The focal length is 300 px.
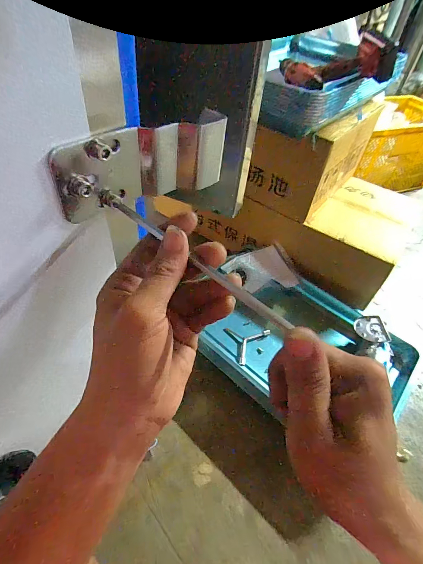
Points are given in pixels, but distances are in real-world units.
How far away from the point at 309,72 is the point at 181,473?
0.891 meters

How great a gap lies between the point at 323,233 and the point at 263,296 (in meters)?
0.247

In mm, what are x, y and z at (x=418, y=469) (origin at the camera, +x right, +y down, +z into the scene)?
(463, 420, 680)

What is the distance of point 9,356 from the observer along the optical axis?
9.72 inches

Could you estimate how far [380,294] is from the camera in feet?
3.508

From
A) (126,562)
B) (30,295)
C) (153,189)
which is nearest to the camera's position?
(30,295)

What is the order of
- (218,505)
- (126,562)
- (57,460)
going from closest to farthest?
1. (57,460)
2. (126,562)
3. (218,505)

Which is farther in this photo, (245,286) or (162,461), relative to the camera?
(245,286)

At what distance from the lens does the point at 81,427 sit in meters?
0.185

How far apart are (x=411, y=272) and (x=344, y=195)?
377 millimetres

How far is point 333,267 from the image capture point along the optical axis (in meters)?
0.898

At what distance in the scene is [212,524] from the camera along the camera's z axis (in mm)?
574

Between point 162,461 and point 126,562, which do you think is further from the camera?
point 162,461

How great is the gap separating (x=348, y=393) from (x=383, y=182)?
1.528 metres

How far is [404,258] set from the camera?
1142mm

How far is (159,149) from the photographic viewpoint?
0.235 meters

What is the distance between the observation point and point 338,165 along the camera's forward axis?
0.815 metres

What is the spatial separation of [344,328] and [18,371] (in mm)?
784

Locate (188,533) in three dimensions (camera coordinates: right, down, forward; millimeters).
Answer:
(-43, 467, 564)

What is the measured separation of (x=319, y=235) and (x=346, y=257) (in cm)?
10.0

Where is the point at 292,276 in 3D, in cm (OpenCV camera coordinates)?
(24.5, -1.6, 92.0)

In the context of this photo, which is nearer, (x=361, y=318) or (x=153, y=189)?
(x=153, y=189)

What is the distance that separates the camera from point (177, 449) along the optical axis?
648mm
